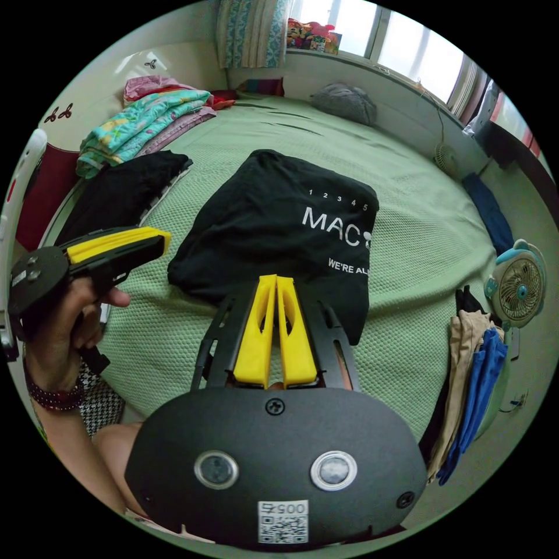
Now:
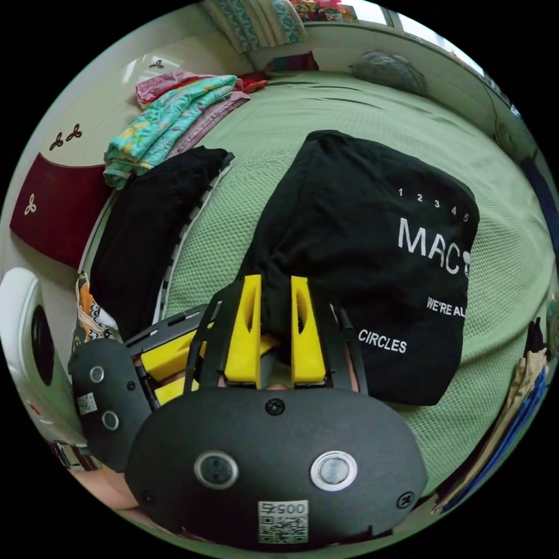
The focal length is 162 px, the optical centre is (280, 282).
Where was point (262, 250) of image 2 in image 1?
[203, 225]
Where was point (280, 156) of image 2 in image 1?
[228, 166]
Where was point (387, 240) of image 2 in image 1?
[294, 219]
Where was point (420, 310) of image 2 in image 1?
[321, 266]
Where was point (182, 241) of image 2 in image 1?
[141, 222]
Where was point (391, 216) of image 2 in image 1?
[299, 206]
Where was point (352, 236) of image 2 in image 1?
[269, 217]
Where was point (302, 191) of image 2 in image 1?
[238, 189]
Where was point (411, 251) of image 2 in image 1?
[313, 227]
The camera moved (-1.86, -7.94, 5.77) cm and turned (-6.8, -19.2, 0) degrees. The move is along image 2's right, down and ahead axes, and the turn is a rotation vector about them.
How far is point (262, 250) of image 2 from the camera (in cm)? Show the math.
Same point in image 1: (203, 225)
Lens distortion: too large to triangulate
Estimated depth ~ 18.0 cm
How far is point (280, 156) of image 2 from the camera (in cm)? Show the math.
Same point in image 1: (228, 166)
Lens distortion: too large to triangulate
Estimated depth ~ 24.2 cm
